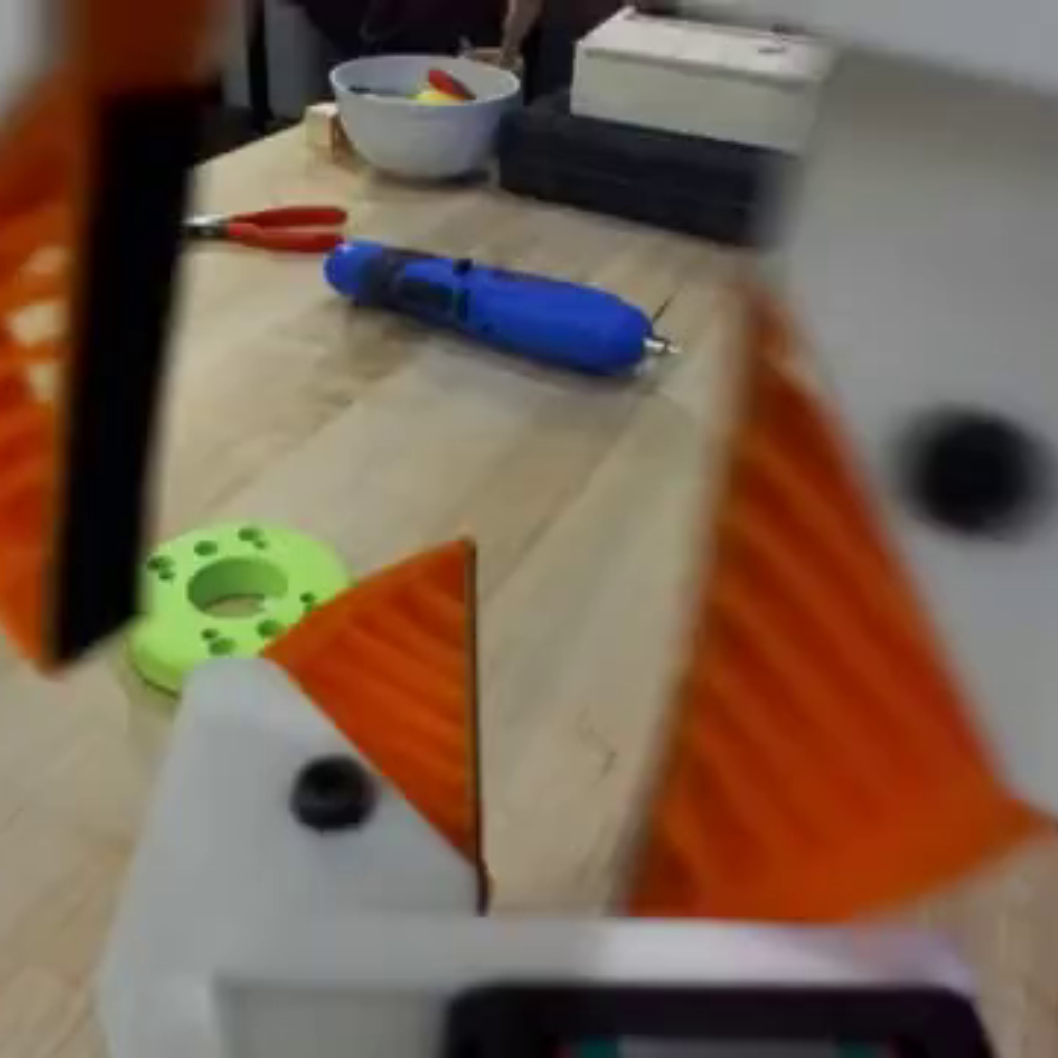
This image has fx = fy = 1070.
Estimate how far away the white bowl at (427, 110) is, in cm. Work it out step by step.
Actual size ≈ 12.6 cm
Opposite edges: (339, 117), (501, 117)
Size in pixels = 501 − 339 = 162 px
Depth = focal length × actual size ÷ size in pixels = 1070 × 12.6 ÷ 162 = 83.2 cm
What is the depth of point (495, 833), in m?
0.349
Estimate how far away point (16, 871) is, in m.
0.330
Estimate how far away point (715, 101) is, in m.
0.783
